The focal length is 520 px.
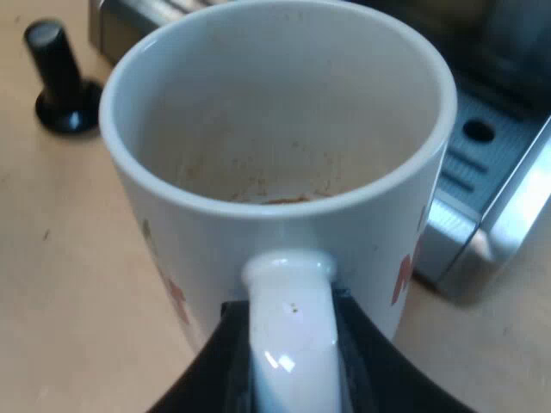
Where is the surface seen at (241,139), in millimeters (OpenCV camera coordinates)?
(-13, -25, 169)

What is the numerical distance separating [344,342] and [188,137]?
9.0 cm

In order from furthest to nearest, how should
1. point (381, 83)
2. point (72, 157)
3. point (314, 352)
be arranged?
1. point (72, 157)
2. point (381, 83)
3. point (314, 352)

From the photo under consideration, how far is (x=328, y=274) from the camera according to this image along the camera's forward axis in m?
0.107

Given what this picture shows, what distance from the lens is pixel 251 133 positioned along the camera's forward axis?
16.9 cm

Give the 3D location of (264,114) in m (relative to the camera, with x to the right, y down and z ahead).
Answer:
(-0.006, -0.032, 0.166)

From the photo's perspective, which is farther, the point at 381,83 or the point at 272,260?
the point at 381,83

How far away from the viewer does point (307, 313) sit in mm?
96

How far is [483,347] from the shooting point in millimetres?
306

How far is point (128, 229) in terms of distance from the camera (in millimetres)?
334

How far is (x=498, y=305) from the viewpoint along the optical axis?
320mm

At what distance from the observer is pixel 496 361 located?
0.302m

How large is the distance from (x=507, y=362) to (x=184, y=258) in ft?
0.806

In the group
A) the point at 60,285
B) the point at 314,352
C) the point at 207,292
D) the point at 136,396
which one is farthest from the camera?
the point at 60,285

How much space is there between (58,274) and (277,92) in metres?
0.215

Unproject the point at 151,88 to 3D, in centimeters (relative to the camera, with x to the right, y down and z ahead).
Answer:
(-3.4, -3.4, 13.9)

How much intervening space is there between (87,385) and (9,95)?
0.228 m

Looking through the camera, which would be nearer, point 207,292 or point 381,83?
point 207,292

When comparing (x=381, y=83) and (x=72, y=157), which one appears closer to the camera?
(x=381, y=83)

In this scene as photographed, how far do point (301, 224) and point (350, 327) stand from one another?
0.022 meters

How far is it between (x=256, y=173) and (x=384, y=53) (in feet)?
0.190

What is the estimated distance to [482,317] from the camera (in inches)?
12.42

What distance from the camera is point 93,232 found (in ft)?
1.087
